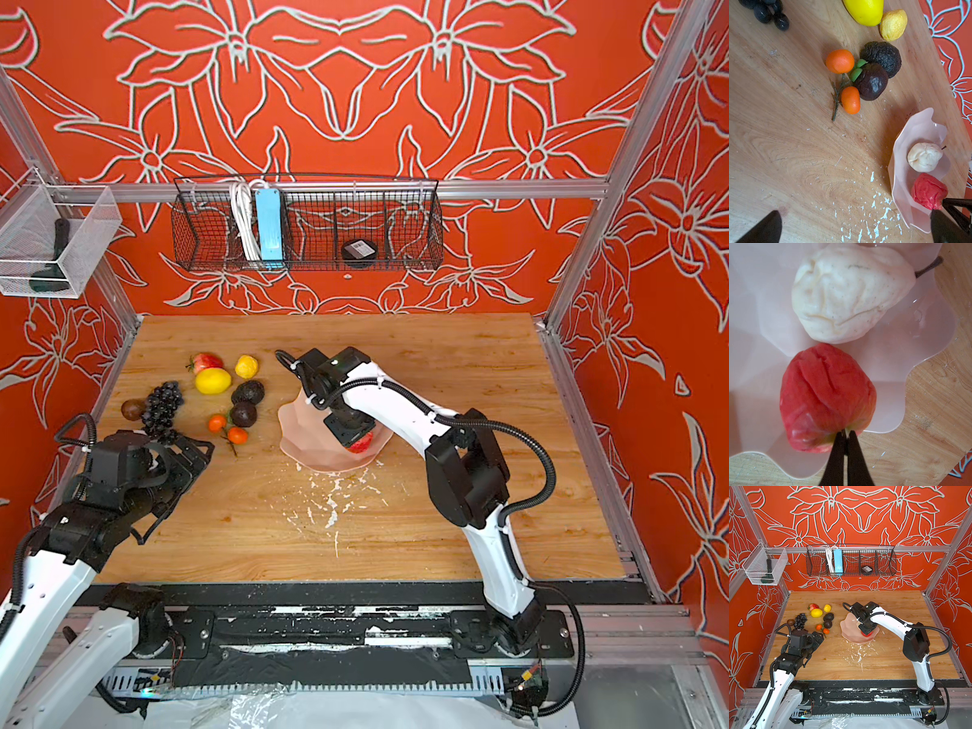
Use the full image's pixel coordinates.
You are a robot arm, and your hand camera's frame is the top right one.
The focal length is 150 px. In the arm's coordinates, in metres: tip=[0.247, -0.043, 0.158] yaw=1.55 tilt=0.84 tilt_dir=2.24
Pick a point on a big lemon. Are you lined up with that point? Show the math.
Big lemon: pixel (863, 10)
Where the gripper would land if lowered straight down: (782, 173)
Error right in the picture ≈ 0.111 m
Error up in the picture ≈ 0.241 m
Picture right, in the arm's axes = (cos(yaw), sin(yaw)) = (cos(1.55), sin(1.55)) = (0.021, 1.000)
Picture up, in the arm's axes = (-sin(yaw), cos(yaw)) = (-1.000, 0.021)
Move = error right * picture right + error up * picture up = 0.111 * (0.021, 1.000) + 0.241 * (-1.000, 0.021) = (-0.239, 0.116) m
Target = tip + move = (0.247, -0.043) + (-0.239, 0.116) = (0.008, 0.073) m
Length of the move = sqrt((-0.239)^2 + 0.116^2) = 0.266 m
Lined up (within 0.02 m)? 0.266 >= 0.02, so no
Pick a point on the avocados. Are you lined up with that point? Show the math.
Avocados: pixel (881, 57)
Where the gripper would land if lowered straight down: (782, 173)
Error right in the picture ≈ 0.148 m
Error up in the picture ≈ 0.176 m
Picture right, in the arm's axes = (cos(yaw), sin(yaw)) = (cos(1.55), sin(1.55)) = (0.021, 1.000)
Picture up, in the arm's axes = (-sin(yaw), cos(yaw)) = (-1.000, 0.021)
Move = error right * picture right + error up * picture up = 0.148 * (0.021, 1.000) + 0.176 * (-1.000, 0.021) = (-0.173, 0.152) m
Target = tip + move = (0.247, -0.043) + (-0.173, 0.152) = (0.074, 0.109) m
Length of the move = sqrt((-0.173)^2 + 0.152^2) = 0.230 m
Lined up (within 0.02 m)? 0.230 >= 0.02, so no
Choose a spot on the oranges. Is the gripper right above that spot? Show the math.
Oranges: pixel (839, 61)
Where the gripper would land if lowered straight down: (782, 173)
Error right in the picture ≈ 0.066 m
Error up in the picture ≈ 0.148 m
Picture right, in the arm's axes = (cos(yaw), sin(yaw)) = (cos(1.55), sin(1.55)) = (0.021, 1.000)
Picture up, in the arm's axes = (-sin(yaw), cos(yaw)) = (-1.000, 0.021)
Move = error right * picture right + error up * picture up = 0.066 * (0.021, 1.000) + 0.148 * (-1.000, 0.021) = (-0.147, 0.069) m
Target = tip + move = (0.247, -0.043) + (-0.147, 0.069) = (0.100, 0.026) m
Length of the move = sqrt((-0.147)^2 + 0.069^2) = 0.162 m
Lined up (within 0.02 m)? 0.162 >= 0.02, so no
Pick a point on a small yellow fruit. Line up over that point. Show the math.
Small yellow fruit: pixel (893, 24)
Where the gripper would land if lowered straight down: (782, 173)
Error right in the picture ≈ 0.189 m
Error up in the picture ≈ 0.253 m
Picture right, in the arm's axes = (cos(yaw), sin(yaw)) = (cos(1.55), sin(1.55)) = (0.021, 1.000)
Picture up, in the arm's axes = (-sin(yaw), cos(yaw)) = (-1.000, 0.021)
Move = error right * picture right + error up * picture up = 0.189 * (0.021, 1.000) + 0.253 * (-1.000, 0.021) = (-0.249, 0.194) m
Target = tip + move = (0.247, -0.043) + (-0.249, 0.194) = (-0.002, 0.151) m
Length of the move = sqrt((-0.249)^2 + 0.194^2) = 0.316 m
Lined up before the move (within 0.02 m)? 0.316 >= 0.02, so no
